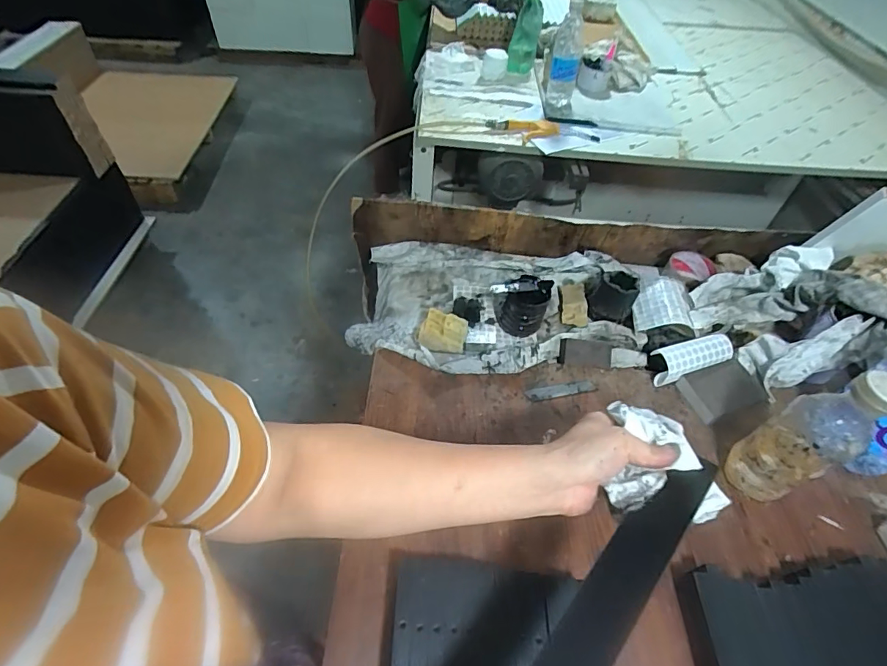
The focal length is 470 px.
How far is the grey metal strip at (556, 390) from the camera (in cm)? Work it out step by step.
Opposite edges: (526, 396), (595, 385)
True size ≈ 9.6 cm
Size in the image = √((595 − 526)² + (396 − 385)²) = 70 px
Distance = focal length × true size ÷ size in the image = 470 × 9.6 ÷ 70 = 64.5 cm
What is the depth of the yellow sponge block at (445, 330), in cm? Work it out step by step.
Opposite edges: (419, 326), (465, 341)
True size ≈ 7.1 cm
Size in the image = √((465 − 419)² + (341 − 326)²) = 48 px
Distance = focal length × true size ÷ size in the image = 470 × 7.1 ÷ 48 = 69.5 cm
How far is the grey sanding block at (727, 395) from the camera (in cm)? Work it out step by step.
Opposite edges: (687, 404), (757, 377)
True size ≈ 10.1 cm
Size in the image = √((757 − 687)² + (404 − 377)²) = 75 px
Distance = focal length × true size ÷ size in the image = 470 × 10.1 ÷ 75 = 63.3 cm
